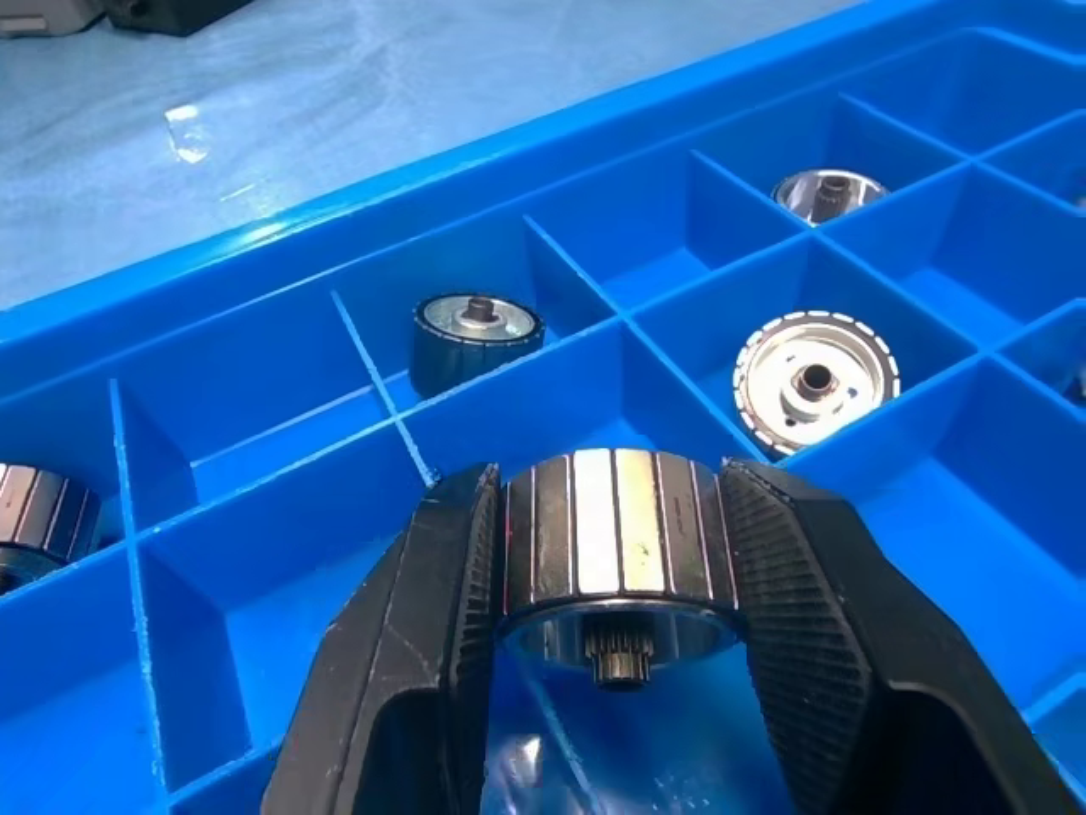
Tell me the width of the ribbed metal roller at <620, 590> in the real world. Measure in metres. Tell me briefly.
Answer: Edge to edge, the ribbed metal roller at <620, 590> spans 0.029 meters.
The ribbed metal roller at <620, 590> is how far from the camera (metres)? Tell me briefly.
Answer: Looking through the camera, the ribbed metal roller at <620, 590> is about 0.079 meters away.
